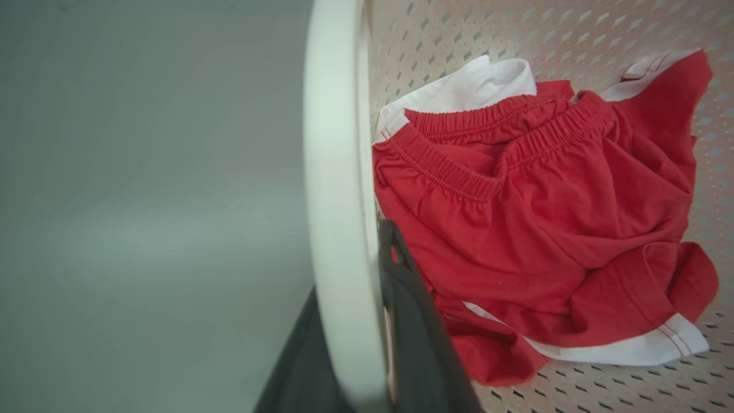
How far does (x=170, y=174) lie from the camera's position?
11.14 inches

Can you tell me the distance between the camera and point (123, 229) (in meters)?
0.273

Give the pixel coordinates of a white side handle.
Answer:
(338, 143)

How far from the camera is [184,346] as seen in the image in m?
0.249

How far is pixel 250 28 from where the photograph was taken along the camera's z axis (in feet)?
1.015

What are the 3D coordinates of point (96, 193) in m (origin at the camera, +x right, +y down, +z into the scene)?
(-0.284, -0.028, 0.282)

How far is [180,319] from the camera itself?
0.253 metres

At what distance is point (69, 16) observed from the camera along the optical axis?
0.303 meters

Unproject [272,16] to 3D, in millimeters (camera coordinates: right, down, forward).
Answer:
(-108, -233, 312)

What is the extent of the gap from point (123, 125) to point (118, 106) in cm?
2.6

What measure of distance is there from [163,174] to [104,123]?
10.4 centimetres

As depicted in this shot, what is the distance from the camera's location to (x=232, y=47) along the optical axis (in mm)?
308

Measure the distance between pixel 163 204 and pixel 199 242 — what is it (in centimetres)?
5.9

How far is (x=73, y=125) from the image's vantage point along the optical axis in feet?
0.981

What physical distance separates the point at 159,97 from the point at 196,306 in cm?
23.5
